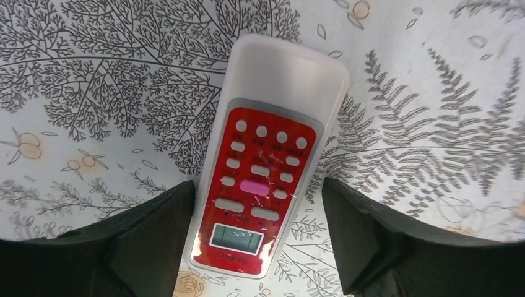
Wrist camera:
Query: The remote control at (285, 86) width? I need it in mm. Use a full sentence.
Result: The physical width of the remote control at (285, 86) comes out to 53 millimeters.
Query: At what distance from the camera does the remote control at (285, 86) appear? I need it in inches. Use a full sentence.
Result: Looking through the camera, the remote control at (285, 86) is about 4.6 inches away.
